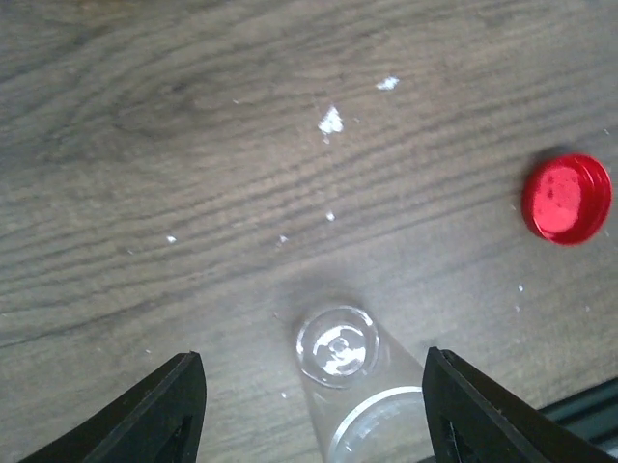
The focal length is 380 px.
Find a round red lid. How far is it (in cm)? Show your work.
Pixel: (567, 190)
Opposite edges: (566, 155), (566, 244)
Apparent size = 244 - 155 = 89 px
Physical size: about 6.4 cm
Distance from the camera = focal length * physical size / apparent size = 380 * 6.4 / 89 = 27.3 cm
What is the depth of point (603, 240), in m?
0.29
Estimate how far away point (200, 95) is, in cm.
22.2
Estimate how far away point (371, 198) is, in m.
0.25
